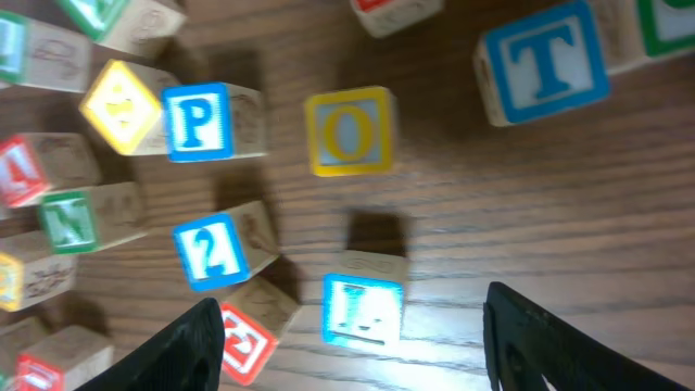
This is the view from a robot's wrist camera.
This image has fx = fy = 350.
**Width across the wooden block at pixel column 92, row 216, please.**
3.0 cm.

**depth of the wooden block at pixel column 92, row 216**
16.3 cm.

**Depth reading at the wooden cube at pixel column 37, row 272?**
18.7 cm.

